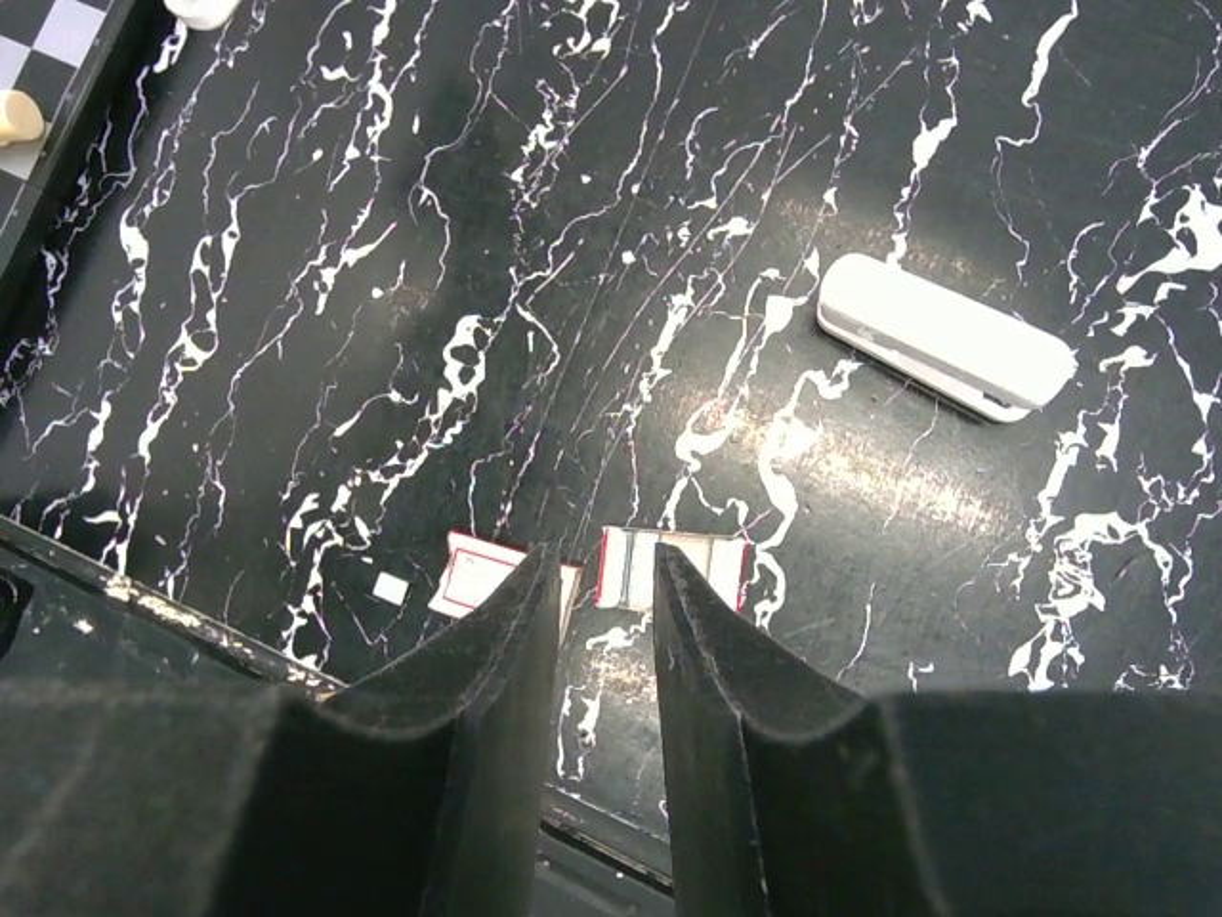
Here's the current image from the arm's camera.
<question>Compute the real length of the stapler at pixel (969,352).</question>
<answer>104 mm.</answer>
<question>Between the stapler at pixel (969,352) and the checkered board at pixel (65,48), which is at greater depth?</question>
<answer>The checkered board.</answer>
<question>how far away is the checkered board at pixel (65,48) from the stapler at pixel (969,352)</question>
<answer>512 mm.</answer>
